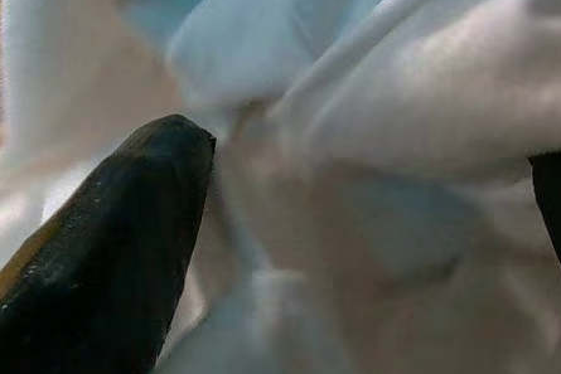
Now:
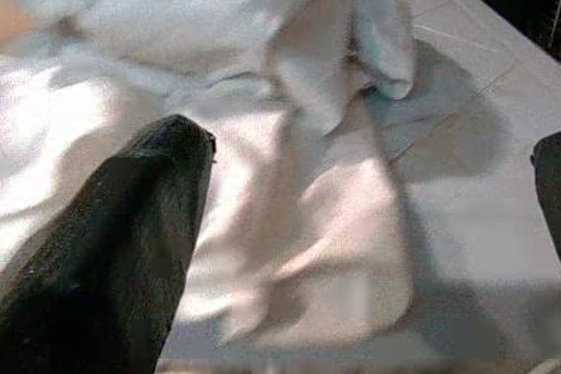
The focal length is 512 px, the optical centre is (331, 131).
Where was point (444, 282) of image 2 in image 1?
out of view
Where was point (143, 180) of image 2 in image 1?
on the gripper
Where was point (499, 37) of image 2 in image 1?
out of view
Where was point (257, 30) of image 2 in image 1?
out of view
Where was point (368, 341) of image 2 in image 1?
out of view
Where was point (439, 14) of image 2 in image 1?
out of view
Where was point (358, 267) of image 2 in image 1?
out of view
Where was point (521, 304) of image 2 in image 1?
out of view
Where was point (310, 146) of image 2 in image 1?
out of view
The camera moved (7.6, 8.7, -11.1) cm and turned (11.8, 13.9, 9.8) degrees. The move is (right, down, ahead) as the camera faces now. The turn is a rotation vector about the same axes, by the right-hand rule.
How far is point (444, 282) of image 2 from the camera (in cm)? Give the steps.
In image 1: out of view, so can't triangulate
Estimated depth ≈ 17.9 cm
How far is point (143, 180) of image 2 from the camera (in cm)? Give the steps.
In image 1: it moves with the camera, so can't triangulate
Estimated depth ≈ 7.1 cm
